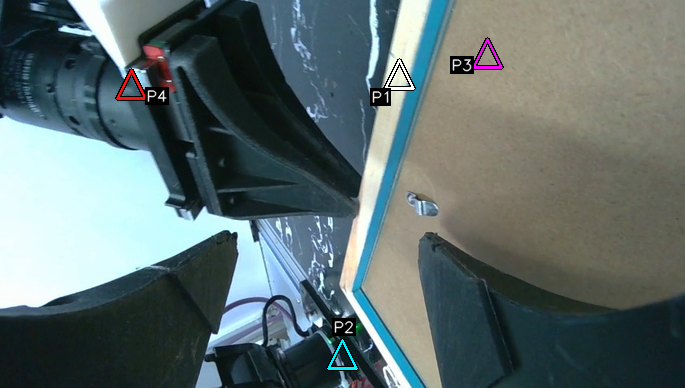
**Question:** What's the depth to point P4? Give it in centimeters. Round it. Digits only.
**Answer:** 14

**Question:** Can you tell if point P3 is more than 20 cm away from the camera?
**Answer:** no

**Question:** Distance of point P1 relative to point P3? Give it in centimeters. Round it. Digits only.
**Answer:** 3

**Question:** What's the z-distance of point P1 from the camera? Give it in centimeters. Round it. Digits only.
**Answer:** 14

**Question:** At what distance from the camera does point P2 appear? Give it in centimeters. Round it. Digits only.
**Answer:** 38

